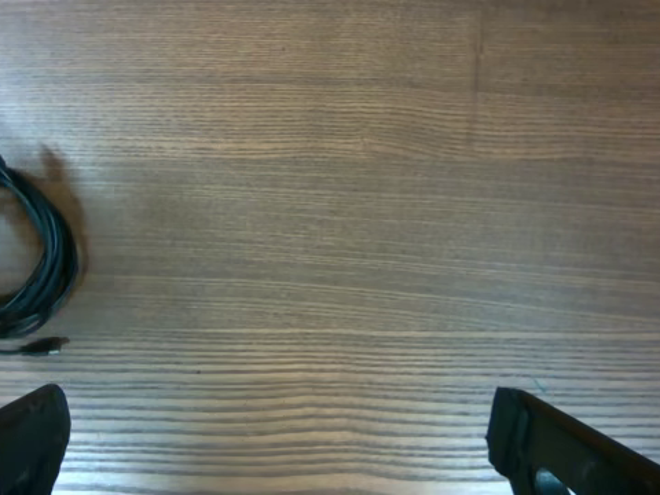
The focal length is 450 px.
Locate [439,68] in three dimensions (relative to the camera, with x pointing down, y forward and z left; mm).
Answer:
(-123, 314, -74)

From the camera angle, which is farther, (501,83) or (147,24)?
(501,83)

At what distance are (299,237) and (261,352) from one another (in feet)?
0.28

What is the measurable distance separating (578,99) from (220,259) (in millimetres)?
270

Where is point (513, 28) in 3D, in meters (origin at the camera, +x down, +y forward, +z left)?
(-0.151, 0.318, -0.125)

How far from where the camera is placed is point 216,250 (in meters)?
0.30

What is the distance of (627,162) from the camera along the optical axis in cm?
32.7

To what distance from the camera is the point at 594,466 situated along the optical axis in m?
0.07

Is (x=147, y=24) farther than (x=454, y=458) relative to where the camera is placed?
No

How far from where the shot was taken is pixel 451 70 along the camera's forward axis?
12.41 inches

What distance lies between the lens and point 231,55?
0.30m

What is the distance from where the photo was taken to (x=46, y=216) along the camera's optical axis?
0.927 feet

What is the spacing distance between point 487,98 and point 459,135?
1.25 inches

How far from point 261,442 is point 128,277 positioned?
0.15 meters

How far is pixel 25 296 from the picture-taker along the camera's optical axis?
279mm

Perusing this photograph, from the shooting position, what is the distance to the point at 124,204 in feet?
0.97
